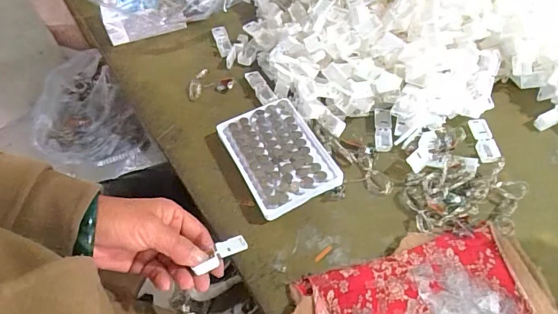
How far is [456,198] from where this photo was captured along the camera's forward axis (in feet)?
1.38

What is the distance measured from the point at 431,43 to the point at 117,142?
958 mm

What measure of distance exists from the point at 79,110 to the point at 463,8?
1033 mm

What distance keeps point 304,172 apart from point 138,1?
0.33m

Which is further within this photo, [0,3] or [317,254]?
[0,3]

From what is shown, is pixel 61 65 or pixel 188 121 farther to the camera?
pixel 61 65

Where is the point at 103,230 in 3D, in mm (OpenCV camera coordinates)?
(-149, 63, 344)

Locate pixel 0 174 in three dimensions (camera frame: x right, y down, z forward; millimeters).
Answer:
(-232, 15, 337)

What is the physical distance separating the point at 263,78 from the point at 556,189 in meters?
0.36

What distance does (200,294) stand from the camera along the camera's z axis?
3.167ft

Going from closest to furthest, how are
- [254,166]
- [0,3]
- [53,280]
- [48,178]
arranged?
[53,280]
[48,178]
[254,166]
[0,3]

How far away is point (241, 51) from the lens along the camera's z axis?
537mm

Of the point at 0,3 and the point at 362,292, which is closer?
the point at 362,292

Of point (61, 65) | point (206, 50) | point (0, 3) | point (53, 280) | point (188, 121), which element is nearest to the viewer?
point (53, 280)

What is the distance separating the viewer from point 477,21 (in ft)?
1.57

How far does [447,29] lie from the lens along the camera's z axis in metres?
0.48

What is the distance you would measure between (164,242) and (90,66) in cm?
112.4

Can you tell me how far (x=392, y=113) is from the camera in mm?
463

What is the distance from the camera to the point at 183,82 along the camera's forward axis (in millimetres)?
526

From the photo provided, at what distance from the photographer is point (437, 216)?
416 mm

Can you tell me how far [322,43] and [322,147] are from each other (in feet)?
0.40

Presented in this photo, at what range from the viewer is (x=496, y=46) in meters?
0.49

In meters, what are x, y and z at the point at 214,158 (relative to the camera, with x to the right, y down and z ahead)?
(-0.074, 0.002, 0.463)
